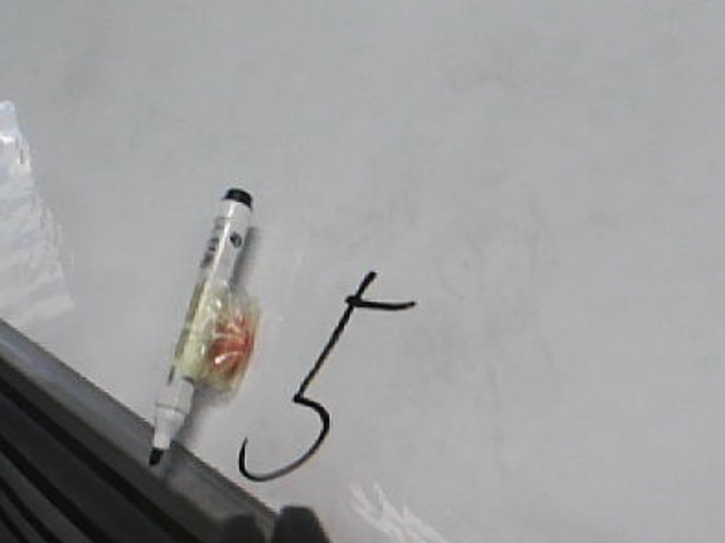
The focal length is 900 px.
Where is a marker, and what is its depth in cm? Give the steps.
Location: (225, 243)
Edge pixels: (152, 465), (242, 192)
Apparent size = sqrt((242 - 152)^2 + (465 - 192)^2) = 287 px
Actual size: about 12.7 cm
Depth = focal length * actual size / apparent size = 900 * 12.7 / 287 = 39.8 cm
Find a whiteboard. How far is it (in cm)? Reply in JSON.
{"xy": [573, 126], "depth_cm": 33.4}
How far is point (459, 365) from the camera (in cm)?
32.9
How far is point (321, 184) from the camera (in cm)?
40.7
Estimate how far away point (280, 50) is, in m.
0.461
